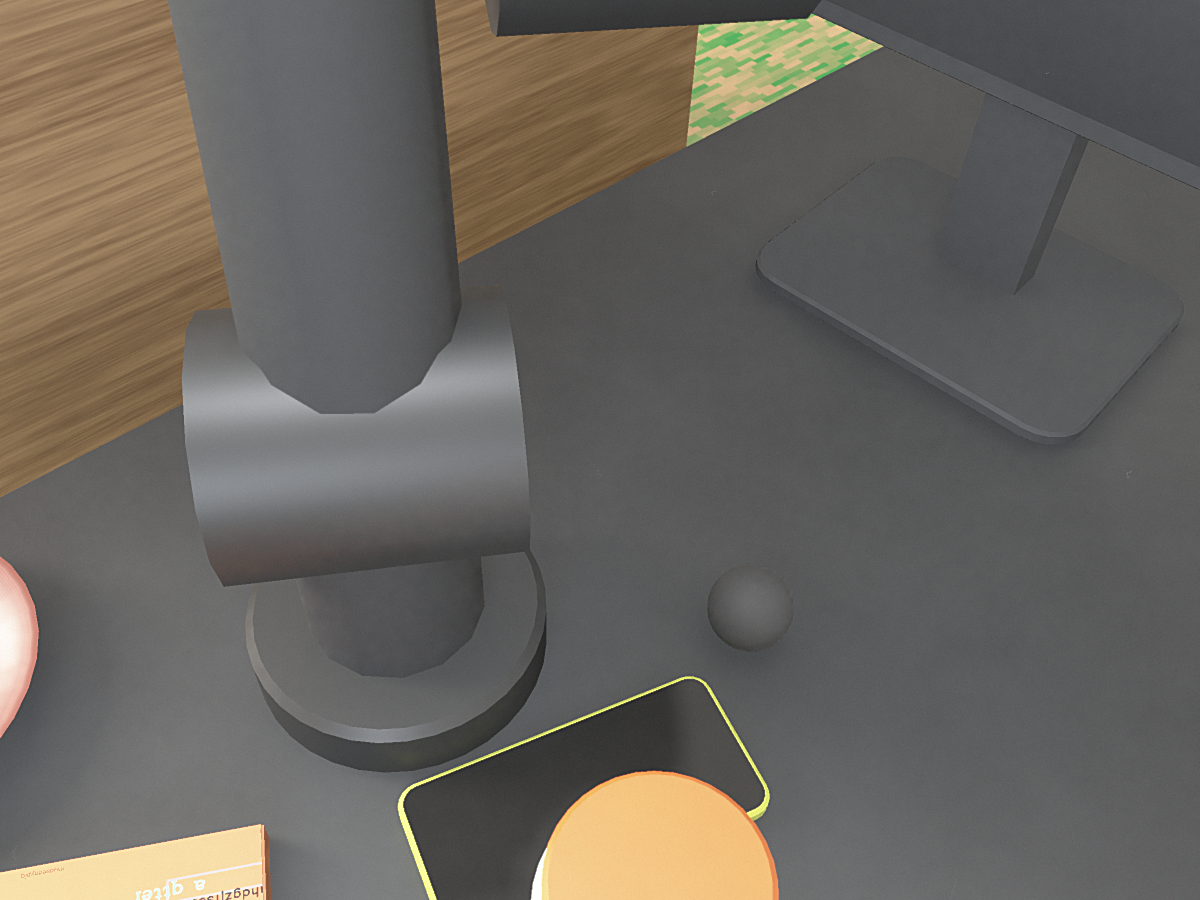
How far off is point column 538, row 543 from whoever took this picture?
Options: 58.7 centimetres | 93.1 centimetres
58.7 centimetres
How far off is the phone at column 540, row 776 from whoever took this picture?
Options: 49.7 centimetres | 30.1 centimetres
49.7 centimetres
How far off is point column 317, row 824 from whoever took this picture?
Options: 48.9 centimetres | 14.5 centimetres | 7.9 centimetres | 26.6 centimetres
48.9 centimetres
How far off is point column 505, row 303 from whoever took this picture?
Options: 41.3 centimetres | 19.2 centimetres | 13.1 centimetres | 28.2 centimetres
41.3 centimetres
